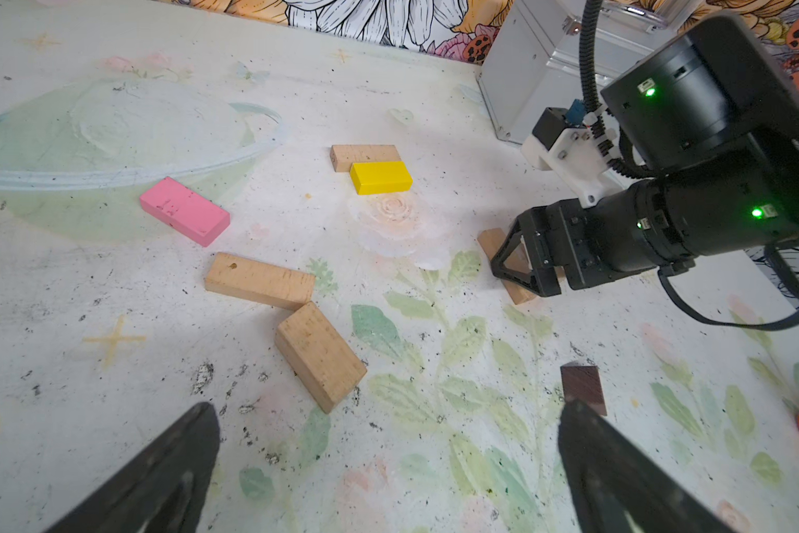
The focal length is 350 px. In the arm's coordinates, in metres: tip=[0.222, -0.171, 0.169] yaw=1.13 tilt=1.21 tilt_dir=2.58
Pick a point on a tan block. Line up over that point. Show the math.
Tan block: at (328, 368)
Spot straight below the gripper: (306, 498)
Error right in the image ≈ 0.000 m
Error up in the image ≈ 0.060 m
Image right, in the arm's axes = (cos(yaw), sin(yaw)) = (cos(1.13), sin(1.13)) = (0.427, 0.904)
Image up, in the arm's axes = (-sin(yaw), cos(yaw)) = (-0.904, 0.427)
Move = error right × image right + error up × image up = 0.000 × (0.427, 0.904) + 0.060 × (-0.904, 0.427) = (-0.054, 0.026) m
Target = tip + move = (0.222, -0.171) + (-0.054, 0.026) = (0.168, -0.145) m
Length of the move = √((-0.054)² + 0.026²) = 0.060 m
Lined up before moving (within 0.02 m)? 0.060 ≥ 0.02, so no
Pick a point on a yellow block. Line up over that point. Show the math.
Yellow block: at (374, 176)
Spot straight below the gripper: (306, 498)
Error right in the image ≈ 0.030 m
Error up in the image ≈ 0.251 m
Image right, in the arm's axes = (cos(yaw), sin(yaw)) = (cos(1.13), sin(1.13)) = (0.427, 0.904)
Image up, in the arm's axes = (-sin(yaw), cos(yaw)) = (-0.904, 0.427)
Move = error right × image right + error up × image up = 0.030 × (0.427, 0.904) + 0.251 × (-0.904, 0.427) = (-0.214, 0.134) m
Target = tip + move = (0.222, -0.171) + (-0.214, 0.134) = (0.008, -0.037) m
Length of the move = √((-0.214)² + 0.134²) = 0.252 m
Lined up before moving (within 0.02 m)? 0.252 ≥ 0.02, so no
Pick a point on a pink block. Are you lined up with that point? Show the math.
Pink block: at (172, 202)
Spot straight below the gripper: (306, 498)
Error right in the image ≈ -0.132 m
Error up in the image ≈ 0.173 m
Image right, in the arm's axes = (cos(yaw), sin(yaw)) = (cos(1.13), sin(1.13)) = (0.427, 0.904)
Image up, in the arm's axes = (-sin(yaw), cos(yaw)) = (-0.904, 0.427)
Move = error right × image right + error up × image up = -0.132 × (0.427, 0.904) + 0.173 × (-0.904, 0.427) = (-0.213, -0.045) m
Target = tip + move = (0.222, -0.171) + (-0.213, -0.045) = (0.009, -0.216) m
Length of the move = √((-0.213)² + (-0.045)²) = 0.218 m
Lined up (within 0.02 m)? 0.218 ≥ 0.02, so no
